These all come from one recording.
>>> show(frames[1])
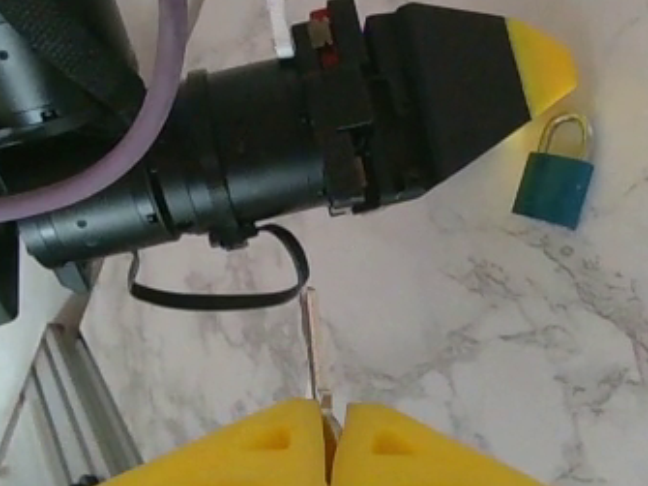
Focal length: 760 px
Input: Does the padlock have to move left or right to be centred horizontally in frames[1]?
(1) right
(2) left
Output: (2)
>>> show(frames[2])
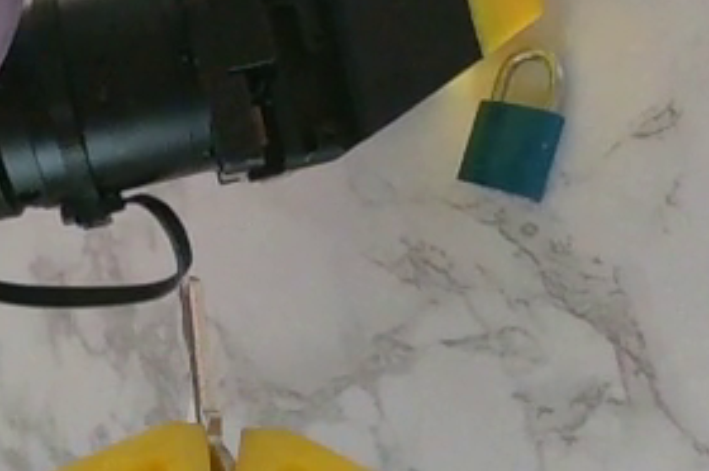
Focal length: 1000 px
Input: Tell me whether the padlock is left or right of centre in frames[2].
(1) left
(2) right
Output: (2)
